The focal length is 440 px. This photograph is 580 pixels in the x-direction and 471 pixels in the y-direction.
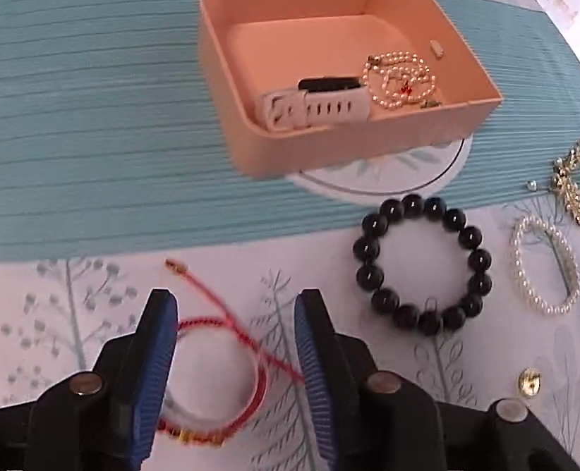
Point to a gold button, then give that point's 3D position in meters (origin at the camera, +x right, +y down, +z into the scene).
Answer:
(529,382), at (0.153, 0.096, 0.234)

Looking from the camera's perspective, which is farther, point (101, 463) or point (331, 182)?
point (331, 182)

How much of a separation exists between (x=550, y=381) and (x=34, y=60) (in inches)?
16.05

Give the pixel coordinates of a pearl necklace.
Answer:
[401,82]

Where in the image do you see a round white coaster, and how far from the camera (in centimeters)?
(390, 170), 26.8 centimeters

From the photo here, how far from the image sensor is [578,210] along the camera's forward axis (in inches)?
11.62

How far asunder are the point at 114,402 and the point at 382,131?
0.203 metres

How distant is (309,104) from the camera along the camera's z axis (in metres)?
0.205

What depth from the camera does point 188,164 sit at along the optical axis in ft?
0.774

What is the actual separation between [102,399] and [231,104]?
171mm

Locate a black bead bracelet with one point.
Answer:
(425, 262)

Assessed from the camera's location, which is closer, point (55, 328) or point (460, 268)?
point (55, 328)

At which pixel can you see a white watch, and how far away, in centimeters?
(312, 105), 20.5 centimeters

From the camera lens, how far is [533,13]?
0.410 meters

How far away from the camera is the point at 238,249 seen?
0.226 m

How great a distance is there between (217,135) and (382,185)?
10.4 cm

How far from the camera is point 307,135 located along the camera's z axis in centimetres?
21.1

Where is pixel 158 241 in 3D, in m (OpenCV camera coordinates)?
(-0.067, 0.004, 0.217)

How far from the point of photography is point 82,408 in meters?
0.069

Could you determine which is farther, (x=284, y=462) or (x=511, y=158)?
(x=511, y=158)

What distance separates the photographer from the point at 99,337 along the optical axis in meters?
0.192

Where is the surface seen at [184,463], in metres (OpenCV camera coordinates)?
(-0.046, 0.110, 0.182)

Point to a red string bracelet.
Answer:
[221, 378]
